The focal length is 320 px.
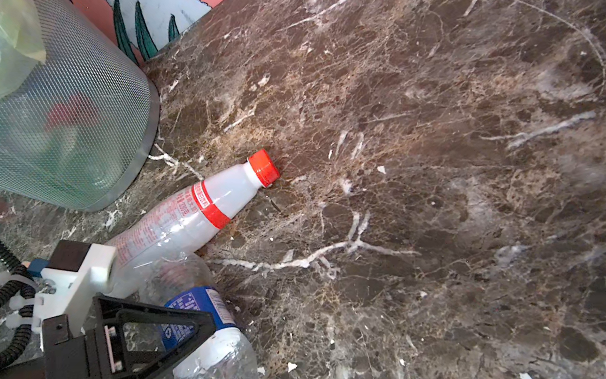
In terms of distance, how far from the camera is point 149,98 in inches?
16.58

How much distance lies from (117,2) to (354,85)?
39.7 centimetres

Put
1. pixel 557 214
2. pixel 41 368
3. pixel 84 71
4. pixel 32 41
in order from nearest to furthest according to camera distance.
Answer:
pixel 41 368 → pixel 557 214 → pixel 32 41 → pixel 84 71

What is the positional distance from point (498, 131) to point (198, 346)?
0.829ft

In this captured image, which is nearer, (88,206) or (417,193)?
(417,193)

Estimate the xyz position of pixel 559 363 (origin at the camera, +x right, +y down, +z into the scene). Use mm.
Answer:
(141, 91, 178)

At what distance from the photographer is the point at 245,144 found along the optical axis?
34.4cm

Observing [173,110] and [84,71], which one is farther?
[173,110]

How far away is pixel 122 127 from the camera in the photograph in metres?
0.378

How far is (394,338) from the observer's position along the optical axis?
215mm

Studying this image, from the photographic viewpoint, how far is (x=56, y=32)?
312 mm

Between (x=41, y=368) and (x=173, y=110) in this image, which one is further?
(x=173, y=110)

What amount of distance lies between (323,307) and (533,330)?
0.130 metres

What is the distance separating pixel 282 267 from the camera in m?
0.270

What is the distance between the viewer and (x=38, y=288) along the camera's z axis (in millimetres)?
211

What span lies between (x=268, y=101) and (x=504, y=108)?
0.697 ft

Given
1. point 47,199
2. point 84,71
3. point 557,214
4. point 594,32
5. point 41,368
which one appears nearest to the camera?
point 41,368

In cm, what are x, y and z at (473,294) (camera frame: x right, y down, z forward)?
(10.9, 6.4, 20.7)

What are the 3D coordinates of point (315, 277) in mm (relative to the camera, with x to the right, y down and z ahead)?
(9, 69, 254)

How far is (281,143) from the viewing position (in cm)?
32.3

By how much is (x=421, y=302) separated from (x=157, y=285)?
0.663 ft

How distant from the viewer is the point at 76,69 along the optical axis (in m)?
0.330

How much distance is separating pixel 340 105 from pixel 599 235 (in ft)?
0.664
